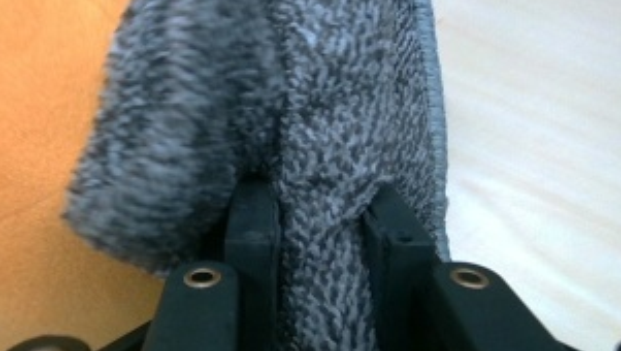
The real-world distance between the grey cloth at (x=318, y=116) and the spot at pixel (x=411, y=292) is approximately 37 mm.
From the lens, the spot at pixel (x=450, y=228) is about 195 mm away.
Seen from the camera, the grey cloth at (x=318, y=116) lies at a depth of 90 mm.
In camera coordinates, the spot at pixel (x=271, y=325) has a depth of 76 mm.
